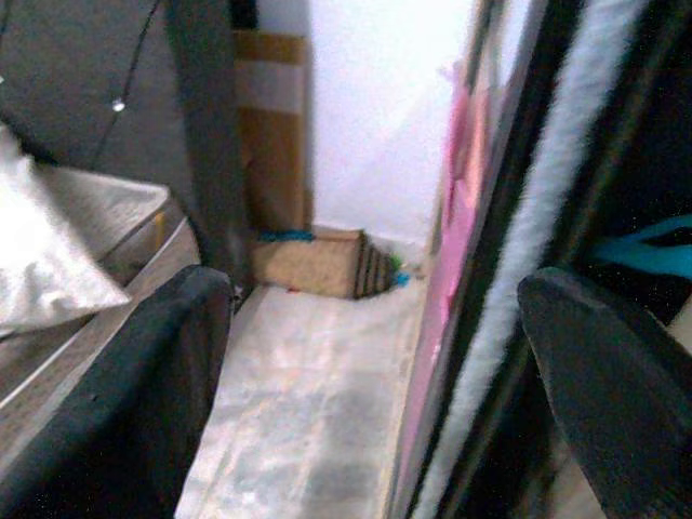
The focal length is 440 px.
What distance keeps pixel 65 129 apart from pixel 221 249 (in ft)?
1.212

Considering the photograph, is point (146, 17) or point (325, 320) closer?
point (146, 17)

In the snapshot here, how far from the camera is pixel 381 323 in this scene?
3.644 ft

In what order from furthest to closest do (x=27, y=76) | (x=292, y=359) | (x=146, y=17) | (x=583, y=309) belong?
(x=292, y=359), (x=27, y=76), (x=146, y=17), (x=583, y=309)

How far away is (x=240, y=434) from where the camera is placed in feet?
2.878

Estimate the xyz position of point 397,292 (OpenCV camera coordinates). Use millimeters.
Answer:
(141, 103, 1197)

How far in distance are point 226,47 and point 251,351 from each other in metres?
0.653

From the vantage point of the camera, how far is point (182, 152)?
0.793 m

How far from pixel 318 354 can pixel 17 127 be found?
2.542ft

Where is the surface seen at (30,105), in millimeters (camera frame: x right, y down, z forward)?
(-591, -280, 823)

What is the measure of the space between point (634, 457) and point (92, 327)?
0.720 metres

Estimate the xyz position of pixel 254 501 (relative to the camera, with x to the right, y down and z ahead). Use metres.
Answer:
(-0.164, 0.444, 0.788)

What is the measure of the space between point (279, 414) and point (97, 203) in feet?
1.763

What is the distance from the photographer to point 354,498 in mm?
802

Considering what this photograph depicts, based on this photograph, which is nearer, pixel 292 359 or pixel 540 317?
pixel 540 317

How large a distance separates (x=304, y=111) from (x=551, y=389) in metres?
1.115

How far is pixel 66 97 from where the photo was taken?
0.791 meters

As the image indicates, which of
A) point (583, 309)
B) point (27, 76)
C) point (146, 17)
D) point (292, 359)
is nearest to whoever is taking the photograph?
point (583, 309)

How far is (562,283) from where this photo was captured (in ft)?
0.285

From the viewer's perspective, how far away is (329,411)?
0.923 metres

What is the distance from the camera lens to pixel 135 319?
0.227ft

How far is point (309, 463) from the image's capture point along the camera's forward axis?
2.765 feet

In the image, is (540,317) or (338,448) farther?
(338,448)
